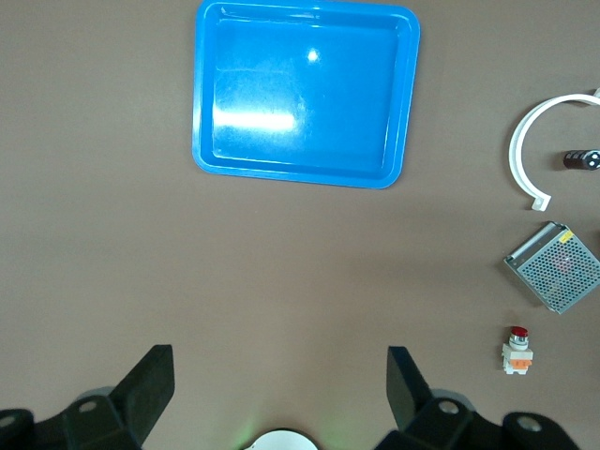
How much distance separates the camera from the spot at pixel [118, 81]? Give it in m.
0.590 m
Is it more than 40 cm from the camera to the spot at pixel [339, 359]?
Yes
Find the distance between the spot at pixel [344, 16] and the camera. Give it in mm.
532 mm
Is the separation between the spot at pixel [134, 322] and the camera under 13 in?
No
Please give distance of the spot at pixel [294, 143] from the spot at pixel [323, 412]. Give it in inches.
19.7 in
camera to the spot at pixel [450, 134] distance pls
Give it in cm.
57.7 cm
